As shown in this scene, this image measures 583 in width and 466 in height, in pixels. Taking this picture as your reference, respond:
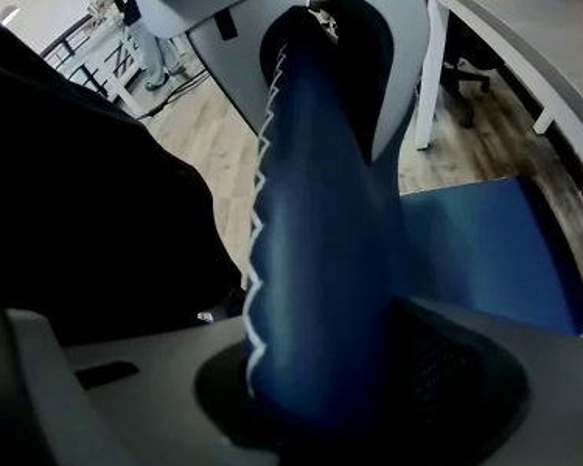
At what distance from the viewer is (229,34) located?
0.072m

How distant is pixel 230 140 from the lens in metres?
1.311

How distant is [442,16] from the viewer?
14.56 inches

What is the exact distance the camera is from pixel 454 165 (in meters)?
0.815

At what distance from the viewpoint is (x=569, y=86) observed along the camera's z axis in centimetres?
9.8

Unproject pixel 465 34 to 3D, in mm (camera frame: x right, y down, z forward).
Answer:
(669, -808, 555)

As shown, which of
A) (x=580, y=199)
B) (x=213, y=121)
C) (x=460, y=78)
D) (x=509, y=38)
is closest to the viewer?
(x=509, y=38)

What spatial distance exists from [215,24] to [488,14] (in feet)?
1.434

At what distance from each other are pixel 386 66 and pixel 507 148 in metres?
1.185

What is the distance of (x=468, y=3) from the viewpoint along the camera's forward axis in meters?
0.210

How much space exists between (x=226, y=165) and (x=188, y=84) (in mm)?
1206

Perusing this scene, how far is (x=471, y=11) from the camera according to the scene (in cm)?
21.2

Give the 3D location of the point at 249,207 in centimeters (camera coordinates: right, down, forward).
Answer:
(-19.1, -11.2, 109.2)

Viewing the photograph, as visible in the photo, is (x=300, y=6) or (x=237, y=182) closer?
(x=300, y=6)

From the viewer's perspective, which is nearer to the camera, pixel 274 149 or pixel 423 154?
pixel 274 149

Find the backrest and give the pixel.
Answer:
(308,253)

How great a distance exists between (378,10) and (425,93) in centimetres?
83.3

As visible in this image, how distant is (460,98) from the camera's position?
0.792 metres
